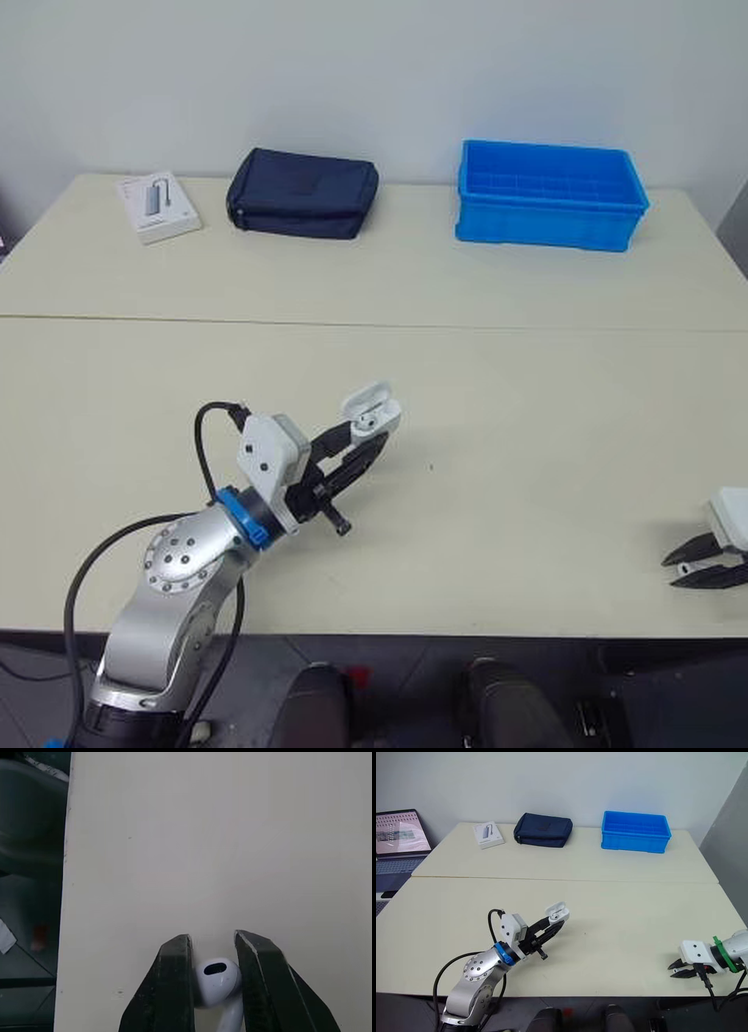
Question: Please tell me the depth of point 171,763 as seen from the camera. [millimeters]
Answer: About 126 mm.

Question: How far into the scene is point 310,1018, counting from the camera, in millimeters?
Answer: Estimated at 61 mm.

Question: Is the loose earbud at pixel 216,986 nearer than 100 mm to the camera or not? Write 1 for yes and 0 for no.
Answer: 1

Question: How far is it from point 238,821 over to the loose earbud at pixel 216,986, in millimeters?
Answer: That's roughly 64 mm.

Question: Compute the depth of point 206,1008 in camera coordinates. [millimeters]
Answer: Approximately 83 mm.

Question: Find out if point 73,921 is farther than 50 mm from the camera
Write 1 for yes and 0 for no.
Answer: 1

